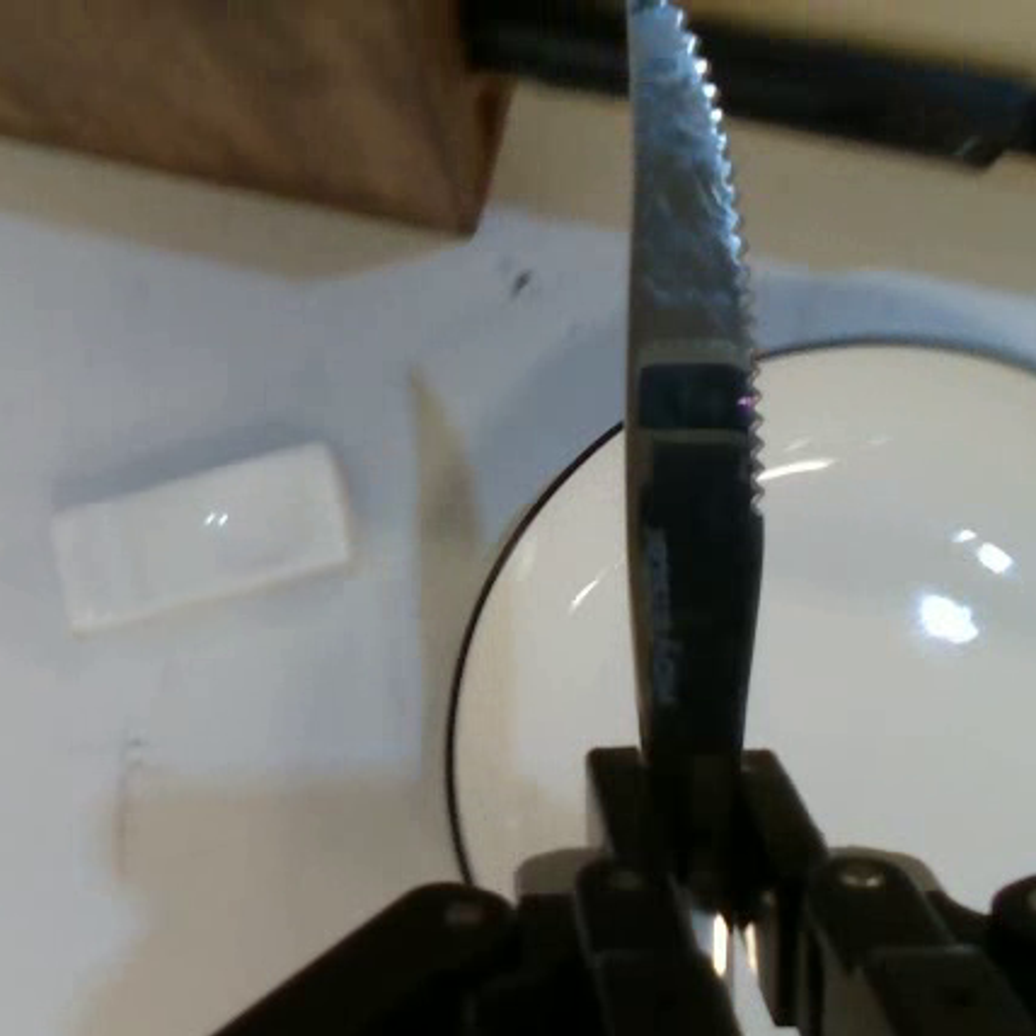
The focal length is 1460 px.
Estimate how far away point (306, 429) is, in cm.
37.3
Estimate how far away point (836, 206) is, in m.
0.36
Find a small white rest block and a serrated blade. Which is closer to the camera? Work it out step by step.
Small white rest block: pixel (245, 526), depth ~ 35.7 cm
Serrated blade: pixel (693, 519), depth ~ 15.8 cm
Comparison: 15.8 < 35.7
Closer: serrated blade
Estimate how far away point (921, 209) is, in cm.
35.5
